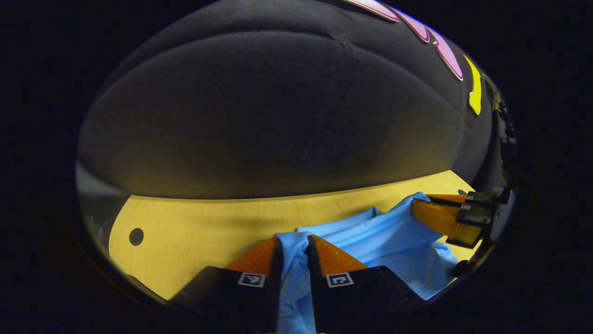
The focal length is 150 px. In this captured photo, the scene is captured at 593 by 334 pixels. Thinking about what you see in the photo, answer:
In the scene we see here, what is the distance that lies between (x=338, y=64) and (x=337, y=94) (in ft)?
0.109

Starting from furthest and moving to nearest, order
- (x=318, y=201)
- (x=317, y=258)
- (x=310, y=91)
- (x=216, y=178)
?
(x=318, y=201) > (x=216, y=178) > (x=310, y=91) > (x=317, y=258)

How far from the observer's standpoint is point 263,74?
0.299 ft

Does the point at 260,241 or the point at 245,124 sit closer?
the point at 245,124

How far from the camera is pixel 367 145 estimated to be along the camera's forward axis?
0.177 metres

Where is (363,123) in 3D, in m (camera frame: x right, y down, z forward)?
(0.071, -0.058, 0.147)

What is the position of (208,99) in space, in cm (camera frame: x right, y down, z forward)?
(-7.8, -6.9, 9.7)

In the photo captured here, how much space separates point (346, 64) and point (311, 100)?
0.051m

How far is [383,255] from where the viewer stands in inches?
5.68

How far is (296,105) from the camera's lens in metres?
0.120

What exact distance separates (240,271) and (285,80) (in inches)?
6.00

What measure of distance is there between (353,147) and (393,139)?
0.066 m

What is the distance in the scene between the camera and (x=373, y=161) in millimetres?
209

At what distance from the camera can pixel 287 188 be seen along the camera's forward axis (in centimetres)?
22.5

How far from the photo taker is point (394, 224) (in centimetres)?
16.4

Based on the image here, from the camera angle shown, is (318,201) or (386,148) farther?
(318,201)

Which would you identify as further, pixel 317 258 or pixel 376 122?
pixel 376 122

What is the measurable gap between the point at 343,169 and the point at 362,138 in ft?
0.201

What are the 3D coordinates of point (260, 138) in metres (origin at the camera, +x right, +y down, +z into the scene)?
(-0.040, -0.036, 0.144)

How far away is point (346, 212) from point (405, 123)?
18.0cm

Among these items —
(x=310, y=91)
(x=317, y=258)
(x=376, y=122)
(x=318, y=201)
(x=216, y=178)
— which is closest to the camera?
(x=317, y=258)

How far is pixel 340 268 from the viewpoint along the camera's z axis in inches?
2.77

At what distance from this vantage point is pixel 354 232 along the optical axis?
164 millimetres
